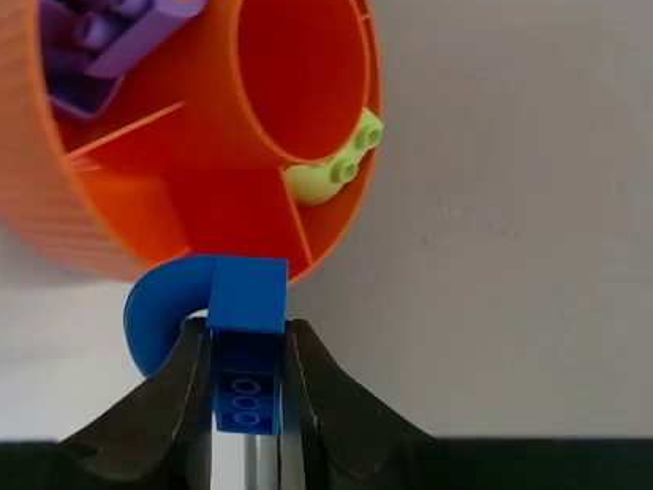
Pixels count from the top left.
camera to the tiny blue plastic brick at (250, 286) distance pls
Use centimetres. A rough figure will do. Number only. 13
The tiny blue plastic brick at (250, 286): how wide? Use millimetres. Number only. 15
